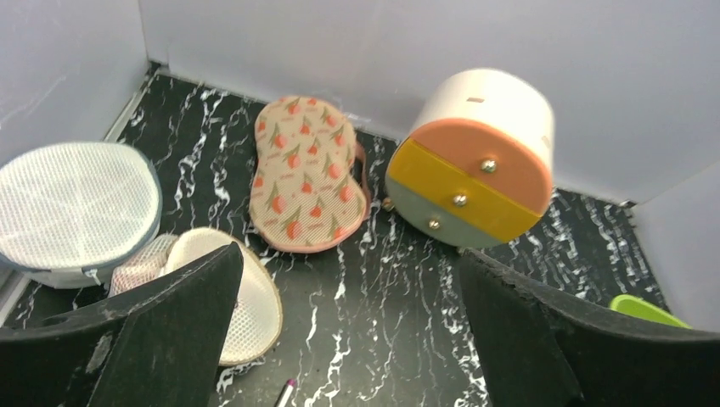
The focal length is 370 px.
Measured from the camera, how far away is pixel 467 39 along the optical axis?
62.9 cm

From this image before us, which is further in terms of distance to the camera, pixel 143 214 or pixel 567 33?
pixel 567 33

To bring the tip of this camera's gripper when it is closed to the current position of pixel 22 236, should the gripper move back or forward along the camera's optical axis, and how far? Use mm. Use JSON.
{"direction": "forward", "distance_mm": 192}

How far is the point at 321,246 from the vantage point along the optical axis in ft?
1.745

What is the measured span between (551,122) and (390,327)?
1.301 ft

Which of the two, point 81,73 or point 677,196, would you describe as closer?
point 81,73

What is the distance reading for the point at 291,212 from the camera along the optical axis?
1.781 feet

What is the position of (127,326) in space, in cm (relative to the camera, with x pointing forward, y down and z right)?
(7.5, 2.5, -4.7)

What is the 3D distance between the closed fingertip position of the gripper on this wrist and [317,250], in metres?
0.387

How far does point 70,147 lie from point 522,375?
18.91 inches

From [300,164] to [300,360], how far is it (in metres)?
0.295

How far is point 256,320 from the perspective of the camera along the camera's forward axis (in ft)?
1.340

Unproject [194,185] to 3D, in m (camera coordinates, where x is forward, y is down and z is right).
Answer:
(0.570, -0.034, -0.247)

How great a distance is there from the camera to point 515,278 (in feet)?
0.337

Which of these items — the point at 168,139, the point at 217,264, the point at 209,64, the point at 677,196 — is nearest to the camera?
the point at 217,264

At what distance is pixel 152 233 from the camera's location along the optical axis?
0.402 meters

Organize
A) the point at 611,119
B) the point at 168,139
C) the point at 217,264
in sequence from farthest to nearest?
1. the point at 611,119
2. the point at 168,139
3. the point at 217,264

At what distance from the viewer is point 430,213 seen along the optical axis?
1.952 ft

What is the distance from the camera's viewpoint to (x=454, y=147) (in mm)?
497

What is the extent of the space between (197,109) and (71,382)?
0.668 metres

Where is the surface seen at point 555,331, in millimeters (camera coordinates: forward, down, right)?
(75, 26, 42)

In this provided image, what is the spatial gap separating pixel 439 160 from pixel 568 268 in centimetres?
42.1

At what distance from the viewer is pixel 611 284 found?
0.745 m

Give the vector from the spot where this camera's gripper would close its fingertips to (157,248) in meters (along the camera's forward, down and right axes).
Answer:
(0.265, 0.028, -0.220)

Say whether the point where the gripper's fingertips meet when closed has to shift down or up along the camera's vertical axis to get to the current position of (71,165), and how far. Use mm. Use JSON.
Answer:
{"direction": "up", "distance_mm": 63}

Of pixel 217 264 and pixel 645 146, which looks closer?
pixel 217 264

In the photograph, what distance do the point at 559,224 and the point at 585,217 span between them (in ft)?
0.305
